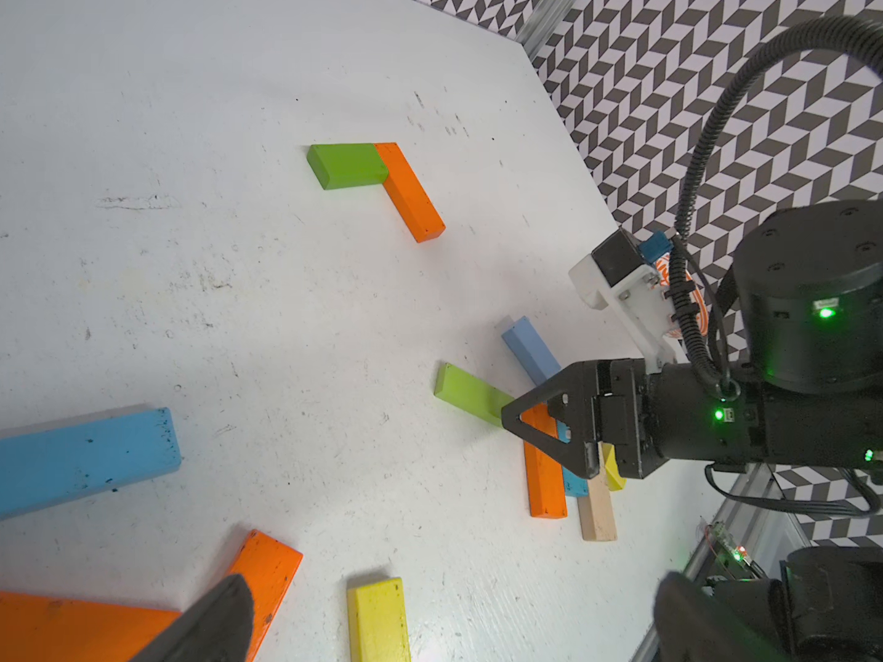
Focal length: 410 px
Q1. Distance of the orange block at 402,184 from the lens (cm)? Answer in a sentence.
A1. I'd estimate 37.1 cm.

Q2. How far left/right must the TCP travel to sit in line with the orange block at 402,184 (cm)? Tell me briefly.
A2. Close to 2.9 cm to the left.

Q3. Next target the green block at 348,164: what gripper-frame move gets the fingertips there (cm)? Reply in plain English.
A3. 7.2 cm to the left, 6.2 cm up and 30.8 cm forward, gripper frame.

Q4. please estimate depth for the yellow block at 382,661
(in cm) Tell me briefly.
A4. Depth: 21.7 cm.

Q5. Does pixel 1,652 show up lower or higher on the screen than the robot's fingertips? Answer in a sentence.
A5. Pixel 1,652 is lower in the photo.

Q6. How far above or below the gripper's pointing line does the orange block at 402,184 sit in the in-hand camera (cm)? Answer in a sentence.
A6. You need 4.4 cm up.

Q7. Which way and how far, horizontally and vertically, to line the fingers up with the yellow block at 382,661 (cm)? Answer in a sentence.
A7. Shift 2.9 cm to the left and 14.7 cm down.

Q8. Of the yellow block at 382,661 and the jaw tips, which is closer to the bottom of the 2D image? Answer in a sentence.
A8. The yellow block at 382,661 is nearer the bottom of the 2D image than the jaw tips.

